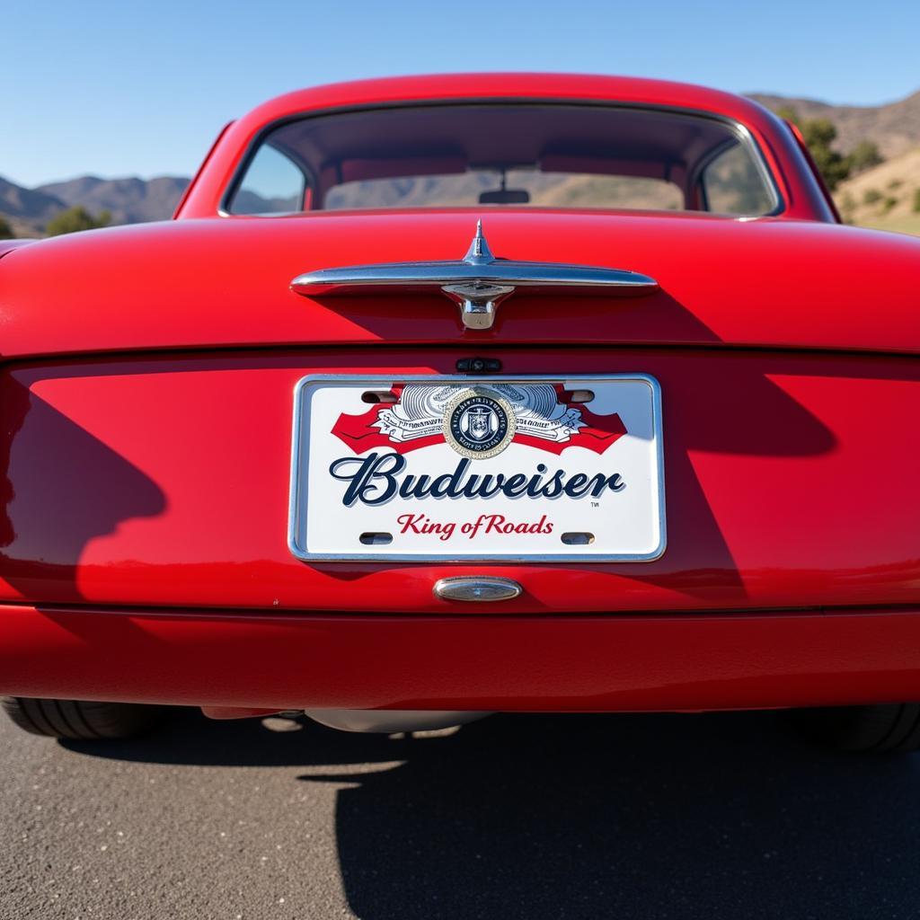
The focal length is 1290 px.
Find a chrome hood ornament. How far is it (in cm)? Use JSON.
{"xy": [473, 280], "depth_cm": 112.6}
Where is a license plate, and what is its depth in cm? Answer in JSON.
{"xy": [478, 467], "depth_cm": 113.7}
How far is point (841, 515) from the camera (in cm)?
114.9
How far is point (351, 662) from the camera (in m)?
1.14
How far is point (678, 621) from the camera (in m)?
1.13
